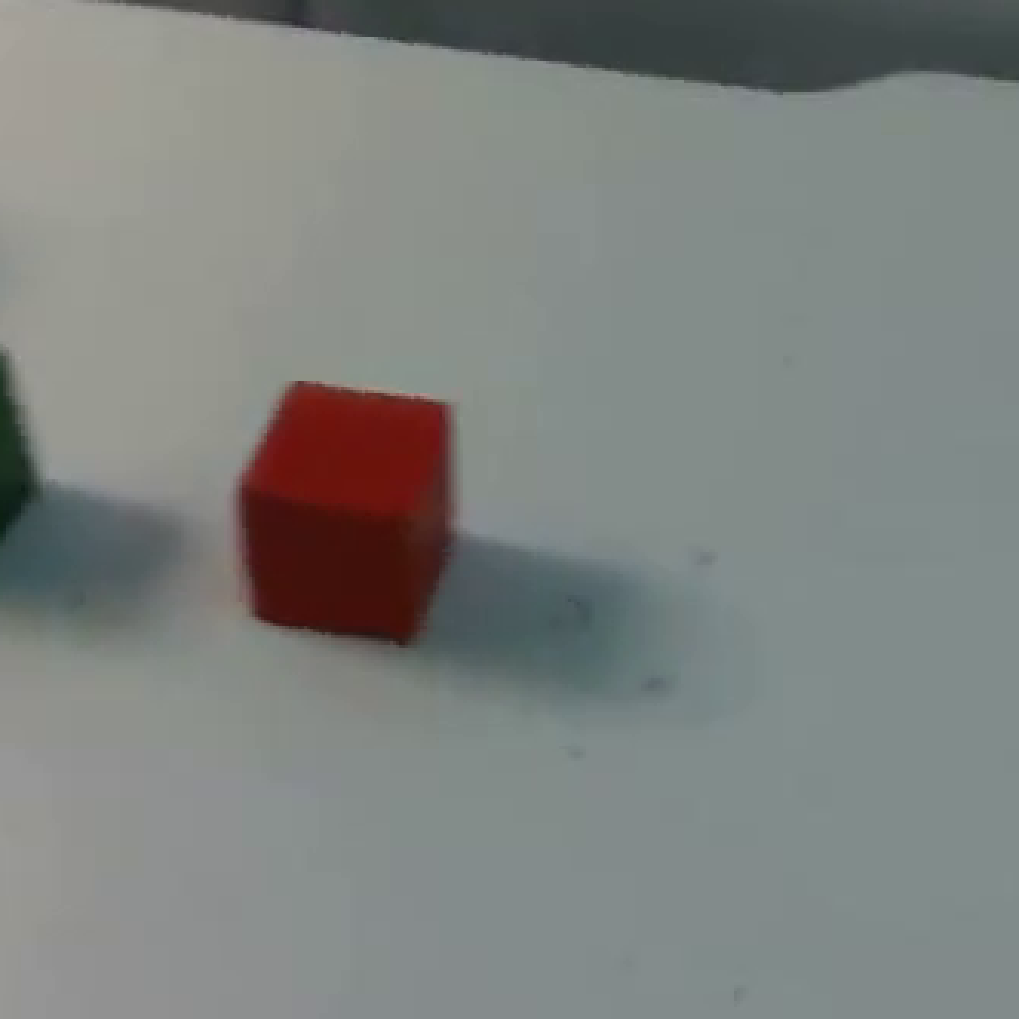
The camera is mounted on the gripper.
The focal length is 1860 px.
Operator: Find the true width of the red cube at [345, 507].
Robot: 2.4 in.
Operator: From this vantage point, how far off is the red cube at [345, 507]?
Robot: 19.9 in.
